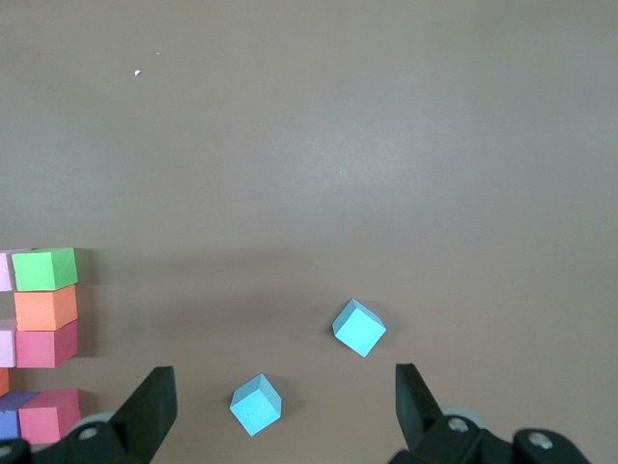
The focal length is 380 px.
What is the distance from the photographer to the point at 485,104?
61.8 cm

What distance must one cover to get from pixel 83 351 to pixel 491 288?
722 mm

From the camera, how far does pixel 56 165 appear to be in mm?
613

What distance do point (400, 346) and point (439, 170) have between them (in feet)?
1.02

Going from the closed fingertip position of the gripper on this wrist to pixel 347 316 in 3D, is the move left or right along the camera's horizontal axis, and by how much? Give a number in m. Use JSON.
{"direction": "right", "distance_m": 0.069}

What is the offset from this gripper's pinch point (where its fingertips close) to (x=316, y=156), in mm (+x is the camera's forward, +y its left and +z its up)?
(457, -19, 188)

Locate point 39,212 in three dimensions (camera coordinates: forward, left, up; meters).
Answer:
(0.620, 0.456, 0.036)

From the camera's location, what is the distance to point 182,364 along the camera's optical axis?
651 mm

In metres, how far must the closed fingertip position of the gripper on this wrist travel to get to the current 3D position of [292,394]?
0.55

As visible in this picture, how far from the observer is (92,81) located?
601mm

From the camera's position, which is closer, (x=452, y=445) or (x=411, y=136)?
(x=452, y=445)

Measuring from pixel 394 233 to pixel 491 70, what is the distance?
0.31 m

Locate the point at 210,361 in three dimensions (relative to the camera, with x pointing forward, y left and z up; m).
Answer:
(0.651, 0.176, -0.223)

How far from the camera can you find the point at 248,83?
0.61m

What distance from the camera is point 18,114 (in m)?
0.60

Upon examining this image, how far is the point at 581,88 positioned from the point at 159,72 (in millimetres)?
698

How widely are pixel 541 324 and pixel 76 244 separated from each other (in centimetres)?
81.9

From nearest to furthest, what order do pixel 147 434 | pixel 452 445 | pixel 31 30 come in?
1. pixel 452 445
2. pixel 147 434
3. pixel 31 30

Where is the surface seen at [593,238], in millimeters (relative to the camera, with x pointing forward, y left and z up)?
(645, -492, -8)

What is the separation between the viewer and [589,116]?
2.045ft

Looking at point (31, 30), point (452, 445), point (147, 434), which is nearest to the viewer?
point (452, 445)

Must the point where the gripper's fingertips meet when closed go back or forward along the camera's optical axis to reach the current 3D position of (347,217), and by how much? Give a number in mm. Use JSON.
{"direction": "forward", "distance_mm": 468}

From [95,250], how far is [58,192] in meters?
0.11

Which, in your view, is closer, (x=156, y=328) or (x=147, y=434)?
(x=147, y=434)

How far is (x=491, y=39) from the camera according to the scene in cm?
60.7

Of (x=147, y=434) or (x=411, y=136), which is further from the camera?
(x=411, y=136)

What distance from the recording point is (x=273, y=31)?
599 millimetres
